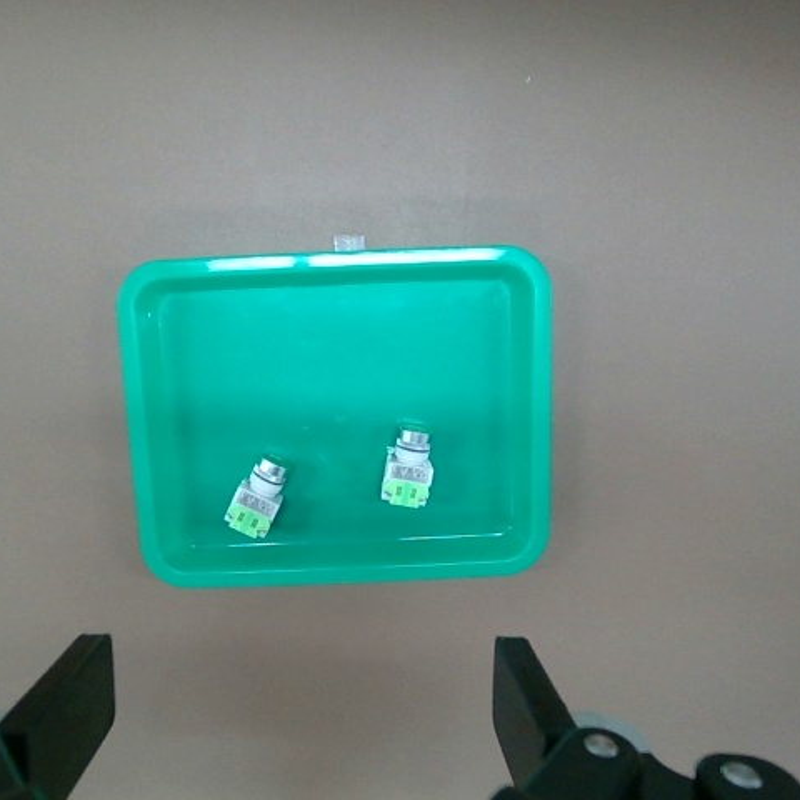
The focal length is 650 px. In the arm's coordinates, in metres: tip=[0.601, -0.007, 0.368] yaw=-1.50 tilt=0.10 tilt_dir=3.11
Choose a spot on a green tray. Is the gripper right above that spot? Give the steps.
Green tray: at (299, 357)
Where the gripper would land: (338, 398)
Gap right in the image ≈ -0.032 m
Gap up in the image ≈ 0.034 m
Image right, in the arm's axes = (cos(yaw), sin(yaw)) = (cos(-1.50), sin(-1.50)) = (0.071, -0.997)
Image up, in the arm's axes = (-sin(yaw), cos(yaw)) = (0.997, 0.071)
Move = gap right * image right + gap up * image up = -0.032 * (0.071, -0.997) + 0.034 * (0.997, 0.071) = (0.032, 0.034) m
New position = tip + move = (0.601, -0.007) + (0.032, 0.034) = (0.633, 0.027) m
Length of the move = sqrt(0.032^2 + 0.034^2) = 0.047 m
Lined up (within 0.02 m)? 0.047 >= 0.02, so no
